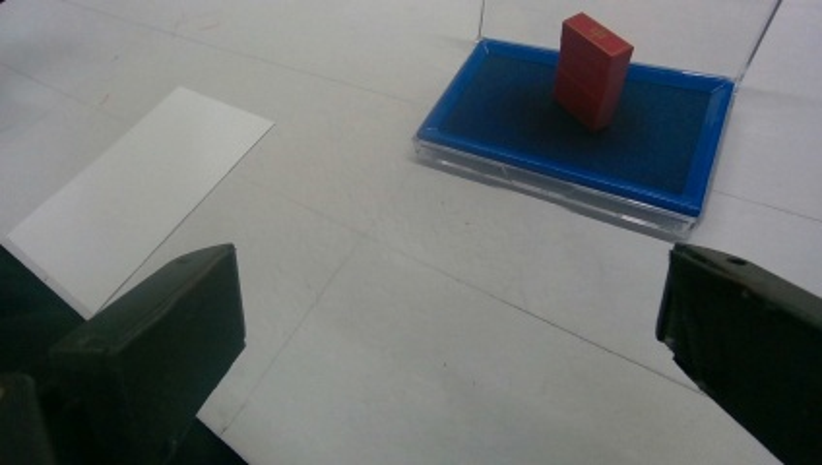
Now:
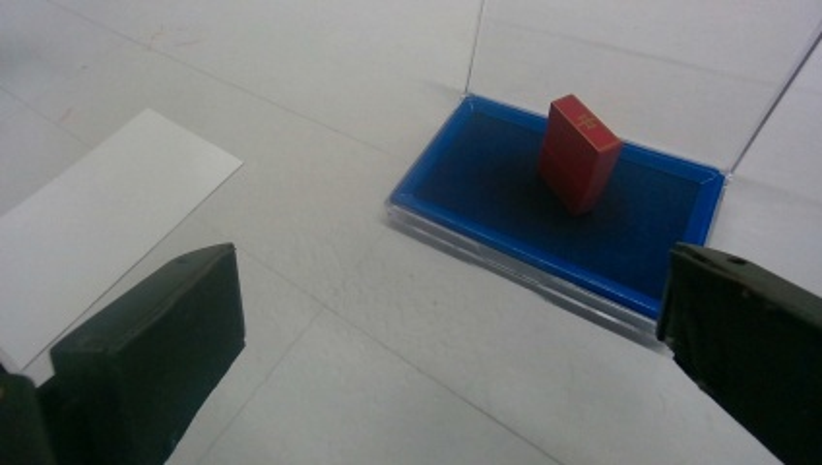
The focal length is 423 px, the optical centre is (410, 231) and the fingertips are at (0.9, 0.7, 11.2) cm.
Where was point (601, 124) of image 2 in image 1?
[612, 34]
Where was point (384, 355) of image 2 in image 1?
[424, 271]
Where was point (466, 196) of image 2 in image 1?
[488, 125]
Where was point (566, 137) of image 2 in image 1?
[578, 52]
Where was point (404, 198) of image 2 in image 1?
[430, 132]
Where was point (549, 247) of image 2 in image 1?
[571, 160]
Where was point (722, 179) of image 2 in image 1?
[731, 86]
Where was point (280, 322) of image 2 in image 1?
[324, 253]
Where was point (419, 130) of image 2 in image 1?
[438, 79]
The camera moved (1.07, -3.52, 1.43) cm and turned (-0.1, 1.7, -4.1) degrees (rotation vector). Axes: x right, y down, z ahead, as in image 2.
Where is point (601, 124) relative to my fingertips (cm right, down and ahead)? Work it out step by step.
Match in image 1: (612, 34)
Lens distortion: small
Corrected for the turn = (612, 34) rotated by (0.1, -1.7, 4.1) degrees = (610, 50)
Disparity in y = 50 - 124 = -74 px
Pixels from centre = 50 - 231 = -181 px
Depth = (focal length * move down - pixels from centre * move ahead) / disparity = (423 * (-3.52) - (-181) * 1.43) / (-74) = (-1488.96 - (-258.83)) / (-74) = -1230.13 / (-74) = 16.6 cm
Right of the camera = (x - centre x) * depth / focal length = (601 - 410) * 16.6 / 423 = 7.5 cm
Down from the camera = (y - centre y) * depth / focal length = (124 - 231) * 16.6 / 423 = -4.2 cm
Offset = (right, down, depth) - fingertips = (7.5, -4.2, 16.6) - (0.9, 0.7, 11.2) = (6.6, -4.9, 5.4) cm
Between the fingers? no
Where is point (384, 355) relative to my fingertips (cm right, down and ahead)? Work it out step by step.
Match in image 1: (424, 271)
Lens distortion: small
Corrected for the turn = (424, 271) rotated by (0.1, -1.7, 4.1) degrees = (409, 271)
Disparity in y = 271 - 355 = -84 px
Pixels from centre = 271 - 231 = 40 px
Depth = (focal length * move down - pixels from centre * move ahead) / disparity = (423 * (-3.52) - 40 * 1.43) / (-84) = (-1488.96 - 57.2) / (-84) = -1546.16 / (-84) = 18.4 cm
Right of the camera = (x - centre x) * depth / focal length = (384 - 410) * 18.4 / 423 = -1.1 cm
Down from the camera = (y - centre y) * depth / focal length = (355 - 231) * 18.4 / 423 = 5.4 cm
Offset = (right, down, depth) - fingertips = (-1.1, 5.4, 18.4) - (0.9, 0.7, 11.2) = (-2.0, 4.7, 7.2) cm
Between the fingers? no
